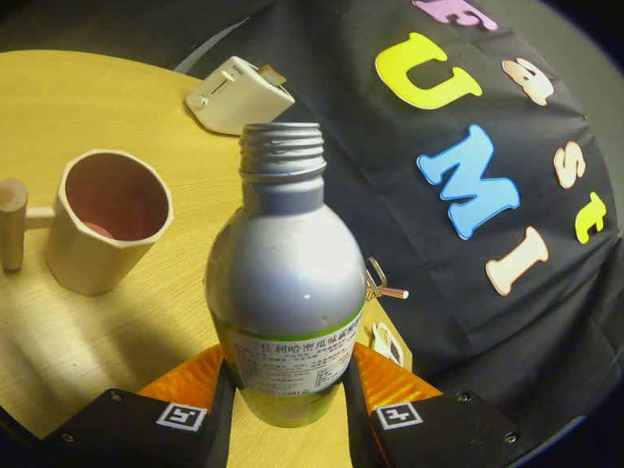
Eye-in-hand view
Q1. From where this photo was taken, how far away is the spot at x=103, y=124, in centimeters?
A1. Around 26.0 centimeters.

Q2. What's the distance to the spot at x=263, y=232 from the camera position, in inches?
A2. Around 3.0 inches.

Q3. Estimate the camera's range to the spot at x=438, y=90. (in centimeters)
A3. Around 61.7 centimeters.

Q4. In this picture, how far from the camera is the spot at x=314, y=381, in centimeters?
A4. Around 9.2 centimeters.

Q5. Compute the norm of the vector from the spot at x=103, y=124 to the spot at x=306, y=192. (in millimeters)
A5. Around 389 millimeters.

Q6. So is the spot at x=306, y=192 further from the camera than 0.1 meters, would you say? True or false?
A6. False.

